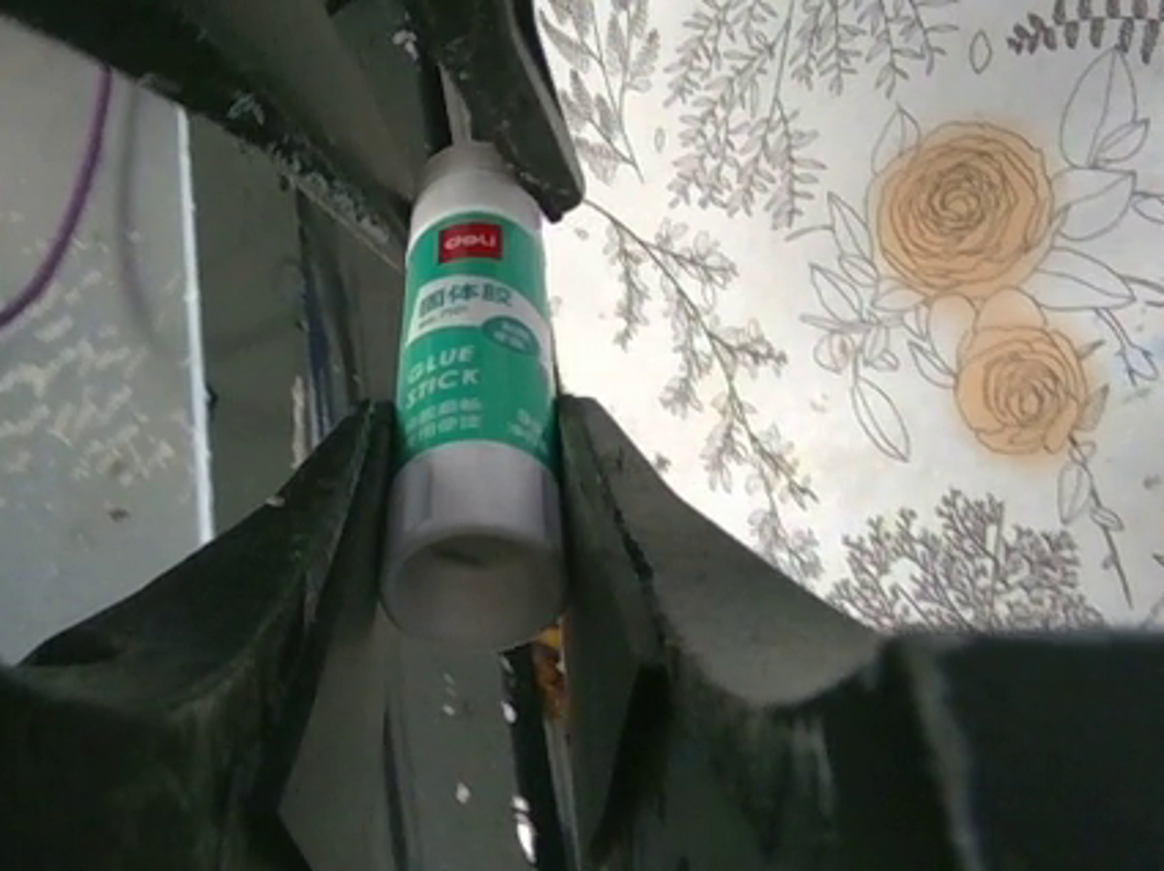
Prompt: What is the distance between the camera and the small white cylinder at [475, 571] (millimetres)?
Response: It's roughly 119 millimetres from the lens.

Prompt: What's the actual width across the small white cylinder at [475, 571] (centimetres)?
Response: roughly 2 centimetres

